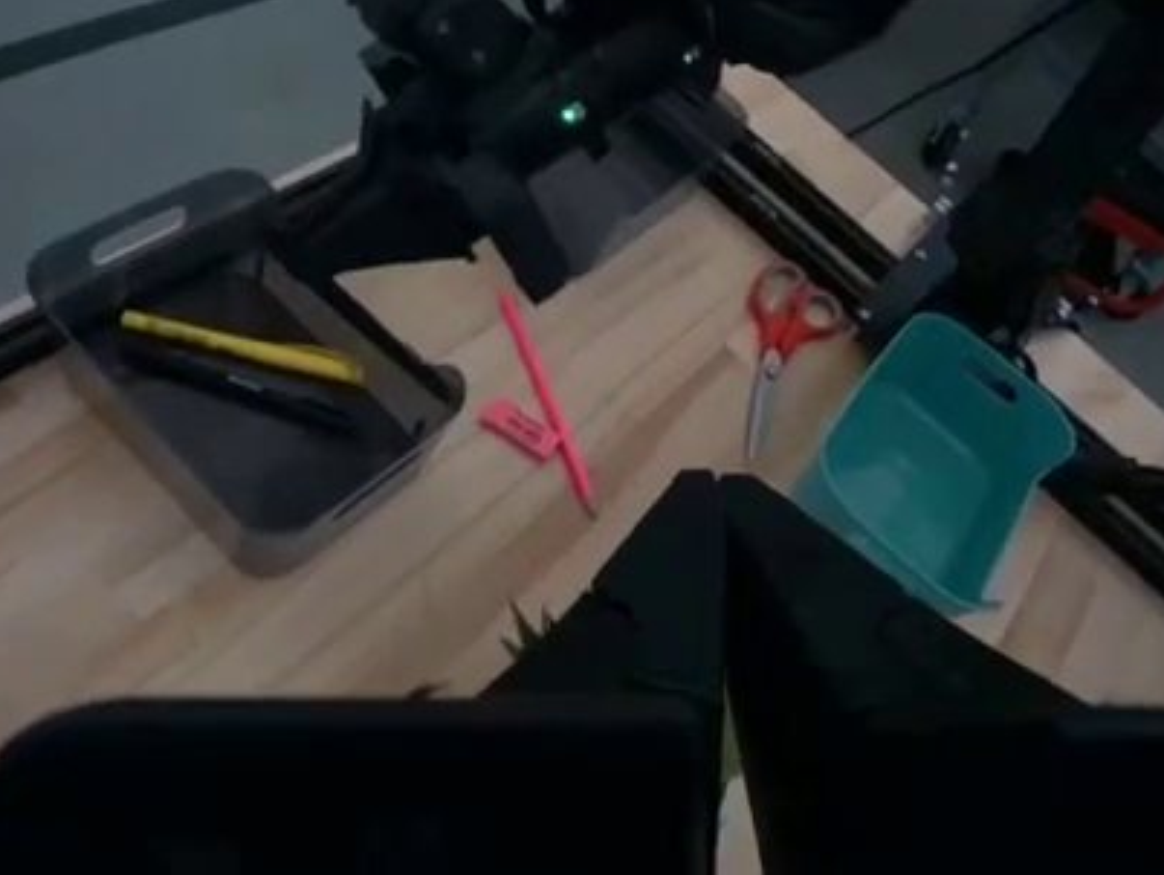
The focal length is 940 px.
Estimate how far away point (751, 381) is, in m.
0.687
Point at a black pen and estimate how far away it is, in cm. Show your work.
Position in the image: (166, 363)
Edge pixels: (120, 346), (351, 421)
Apparent size = √((351 - 120)² + (421 - 346)²) = 243 px
Physical size ≈ 13.4 cm
Depth = focal length × physical size / apparent size = 940 × 13.4 / 243 = 51.8 cm
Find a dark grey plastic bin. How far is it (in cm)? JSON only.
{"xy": [276, 482], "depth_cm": 52.0}
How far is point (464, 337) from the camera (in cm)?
61.9
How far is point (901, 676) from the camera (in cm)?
6.2
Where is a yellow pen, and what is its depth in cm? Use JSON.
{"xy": [317, 363], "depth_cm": 55.5}
